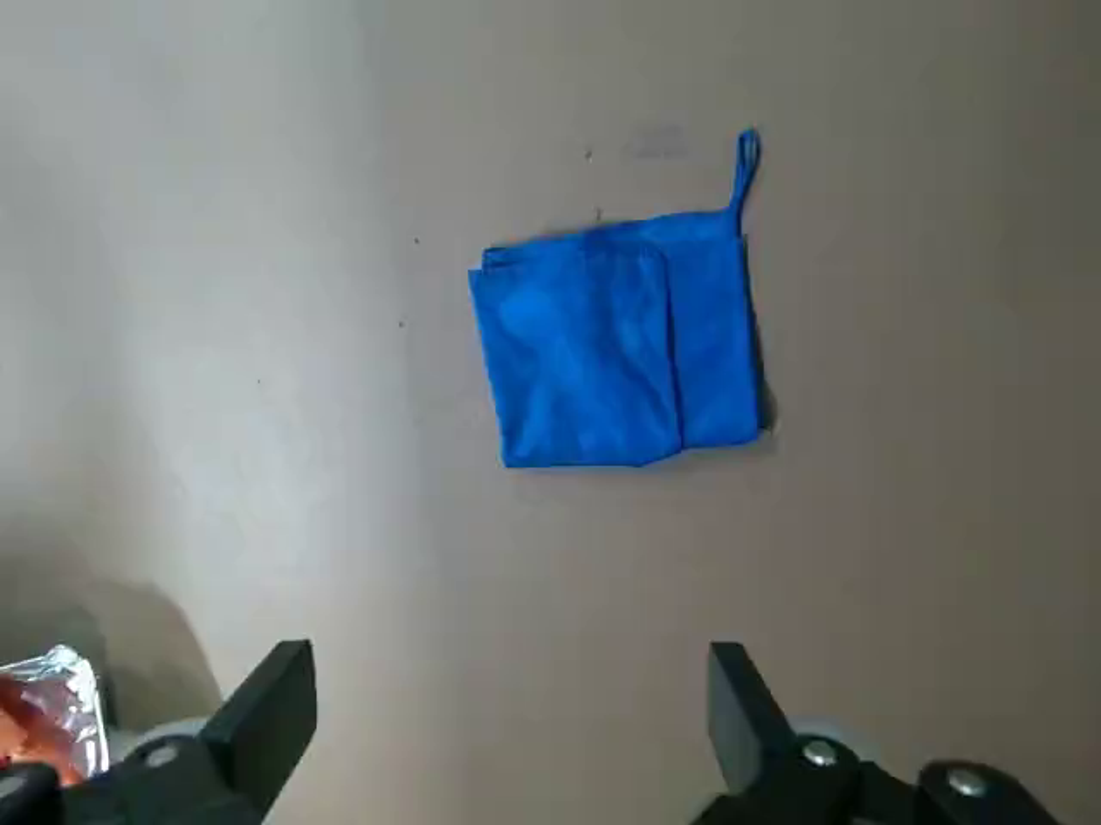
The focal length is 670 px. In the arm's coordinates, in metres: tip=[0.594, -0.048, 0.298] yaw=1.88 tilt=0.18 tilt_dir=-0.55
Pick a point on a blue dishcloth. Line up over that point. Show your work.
Blue dishcloth: at (618, 339)
Where the gripper would land: (602, 398)
Error right in the picture: about 0.010 m
Error up in the picture: about 0.037 m
Picture right, in the arm's axes = (cos(yaw), sin(yaw)) = (cos(1.88), sin(1.88)) = (-0.304, 0.953)
Picture up, in the arm's axes = (-sin(yaw), cos(yaw)) = (-0.953, -0.304)
Move = error right * picture right + error up * picture up = 0.010 * (-0.304, 0.953) + 0.037 * (-0.953, -0.304) = (-0.038, -0.002) m
Target = tip + move = (0.594, -0.048) + (-0.038, -0.002) = (0.556, -0.050) m
Length of the move = sqrt((-0.038)^2 + (-0.002)^2) = 0.038 m
Lined up before the move (within 0.02 m)? 0.038 >= 0.02, so no
